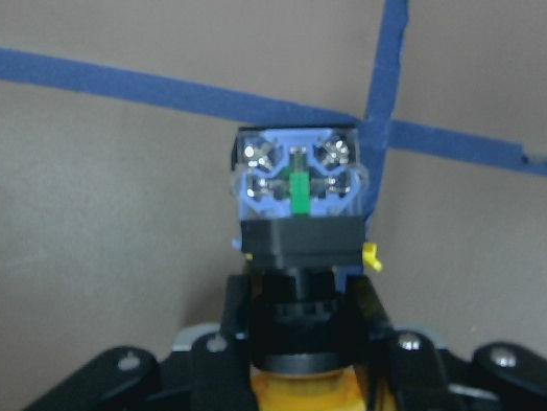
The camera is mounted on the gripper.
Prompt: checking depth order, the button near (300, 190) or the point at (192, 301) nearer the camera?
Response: The button near (300, 190).

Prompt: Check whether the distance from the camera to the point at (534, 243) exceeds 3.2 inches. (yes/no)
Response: Yes.

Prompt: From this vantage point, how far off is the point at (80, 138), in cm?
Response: Approximately 16.0 centimetres.

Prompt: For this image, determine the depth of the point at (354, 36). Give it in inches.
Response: Approximately 6.6 inches.

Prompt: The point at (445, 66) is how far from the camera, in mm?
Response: Approximately 173 millimetres.

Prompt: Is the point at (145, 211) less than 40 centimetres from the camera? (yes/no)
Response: Yes.

